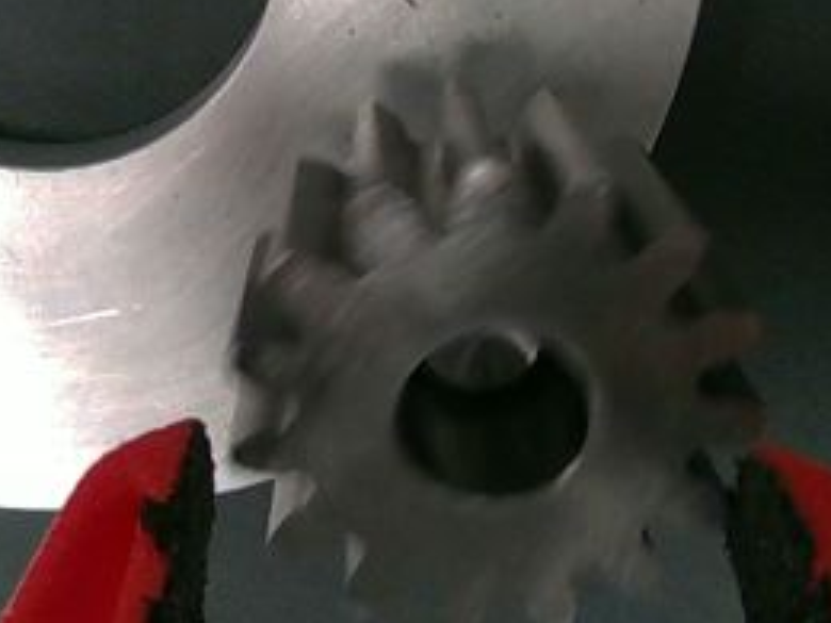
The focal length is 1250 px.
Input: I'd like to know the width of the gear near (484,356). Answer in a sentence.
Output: The breadth of the gear near (484,356) is about 4.0 centimetres.
